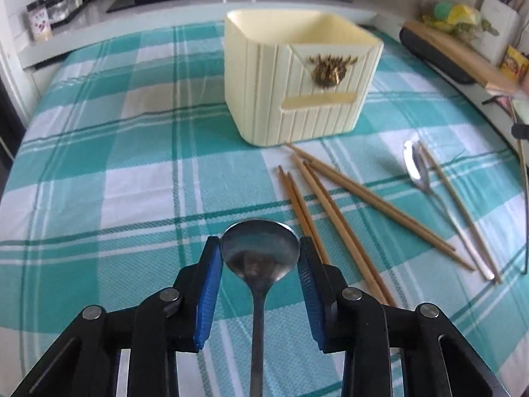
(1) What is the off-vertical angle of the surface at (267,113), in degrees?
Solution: 1
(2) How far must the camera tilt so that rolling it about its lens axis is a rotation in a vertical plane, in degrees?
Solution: 55
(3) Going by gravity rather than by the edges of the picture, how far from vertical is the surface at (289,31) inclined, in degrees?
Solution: 20
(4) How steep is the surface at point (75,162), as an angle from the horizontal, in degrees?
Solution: 0
